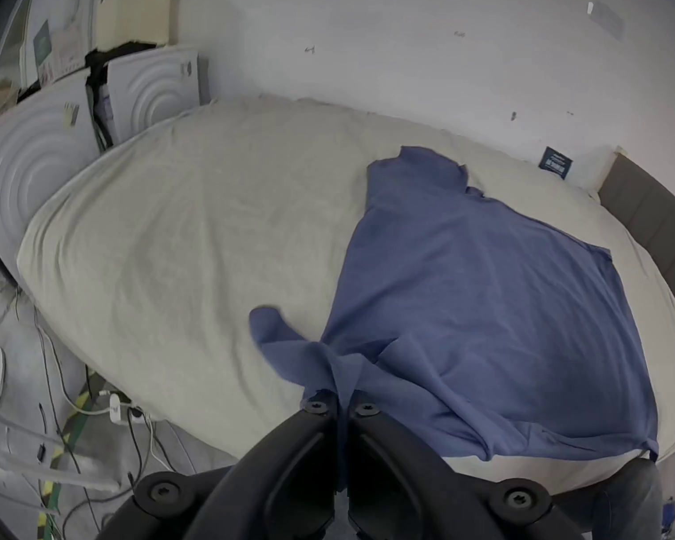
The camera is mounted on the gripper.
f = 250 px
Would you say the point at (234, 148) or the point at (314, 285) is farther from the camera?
The point at (234, 148) is farther.
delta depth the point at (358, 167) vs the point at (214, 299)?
The point at (358, 167) is farther by 0.226 metres.
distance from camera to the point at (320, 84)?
1.000 metres.
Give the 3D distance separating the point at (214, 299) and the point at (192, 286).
My estimate is 0.035 metres.
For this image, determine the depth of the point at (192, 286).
Roughly 0.251 metres from the viewpoint.
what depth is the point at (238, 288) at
It's about 0.255 metres away.
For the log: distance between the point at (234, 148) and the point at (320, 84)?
I get 0.799 metres.
